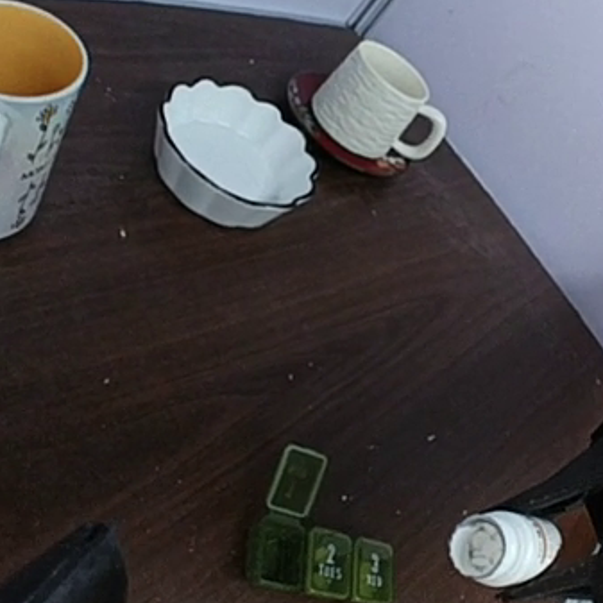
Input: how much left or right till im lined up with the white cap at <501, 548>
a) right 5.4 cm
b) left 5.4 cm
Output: a
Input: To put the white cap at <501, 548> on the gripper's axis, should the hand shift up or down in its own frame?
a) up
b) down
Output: b
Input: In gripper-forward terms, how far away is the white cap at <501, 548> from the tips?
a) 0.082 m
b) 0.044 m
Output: a
